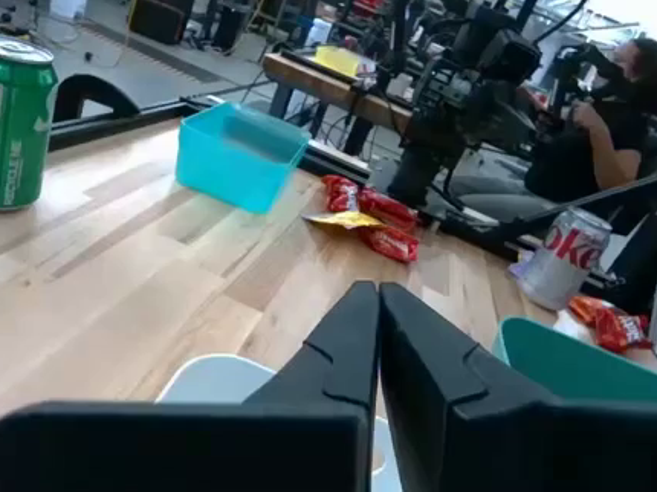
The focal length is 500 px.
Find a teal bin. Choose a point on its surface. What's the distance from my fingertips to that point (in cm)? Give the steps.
Where the fingertips would meet: pixel (382, 307), depth: about 11.0 cm
Teal bin: pixel (236, 170), depth: about 53.8 cm
Ahead = object depth - fingertip depth = 53.8 - 11.0 = 42.8 cm
Right of the fingertips: about -11.9 cm
Down from the fingertips: about -7.4 cm
Total distance = sqrt(ahead^2 + right^2 + down^2) = sqrt(42.8^2 + (-11.9)^2 + (-7.4)^2) = 45.0 cm
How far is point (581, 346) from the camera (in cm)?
37.7
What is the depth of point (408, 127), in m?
0.710
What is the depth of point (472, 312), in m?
0.539
